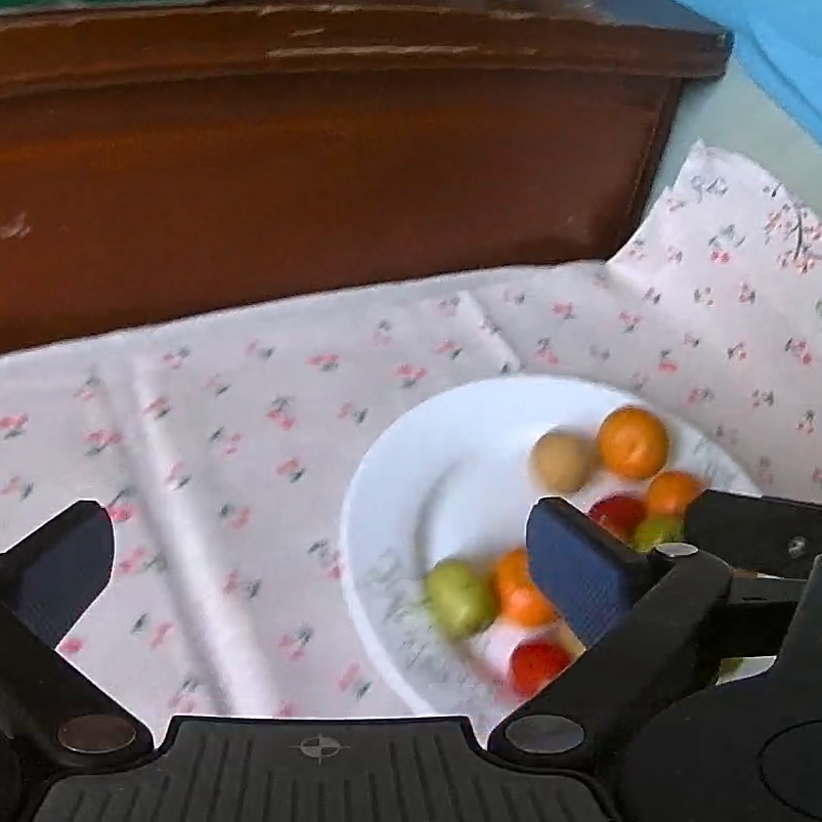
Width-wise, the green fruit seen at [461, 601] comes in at 2.3 centimeters.
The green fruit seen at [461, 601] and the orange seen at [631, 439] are 11.8 centimeters apart.
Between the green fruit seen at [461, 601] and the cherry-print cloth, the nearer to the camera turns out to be the green fruit.
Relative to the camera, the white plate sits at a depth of 32.1 centimeters.
